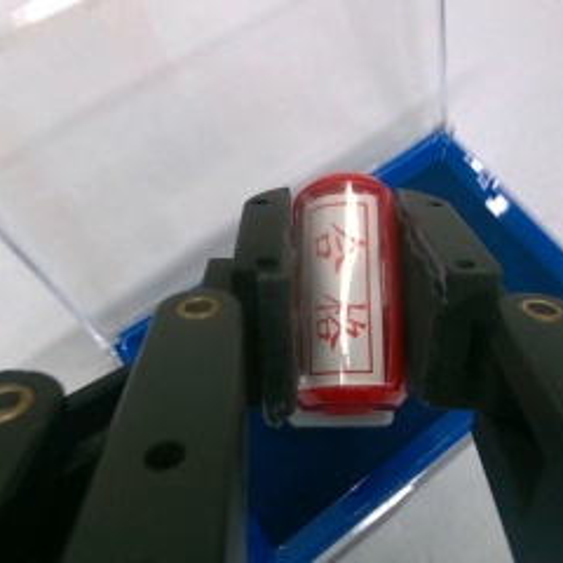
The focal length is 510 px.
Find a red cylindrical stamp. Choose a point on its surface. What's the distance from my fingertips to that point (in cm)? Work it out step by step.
Where the fingertips would meet: at (330, 259), depth ≈ 10.8 cm
Red cylindrical stamp: at (346, 280), depth ≈ 10.2 cm
Forward = object depth - fingertip depth = 10.2 - 10.8 = -0.6 cm
Right of the fingertips ≈ 0.3 cm
Down from the fingertips ≈ 0.4 cm
Distance = sqrt(forward^2 + right^2 + down^2) = sqrt((-0.6)^2 + 0.3^2 + 0.4^2) = 0.8 cm
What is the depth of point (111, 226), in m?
0.184
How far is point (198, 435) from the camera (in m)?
0.057
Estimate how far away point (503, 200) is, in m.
0.169
